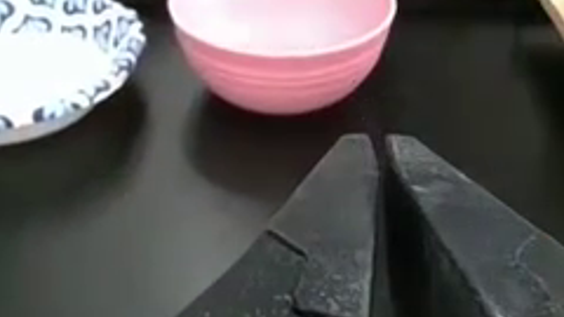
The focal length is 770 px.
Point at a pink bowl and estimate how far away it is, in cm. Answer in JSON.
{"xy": [280, 15], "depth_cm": 55.9}
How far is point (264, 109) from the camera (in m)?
0.485
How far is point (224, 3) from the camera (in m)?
0.544
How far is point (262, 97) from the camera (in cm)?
47.3
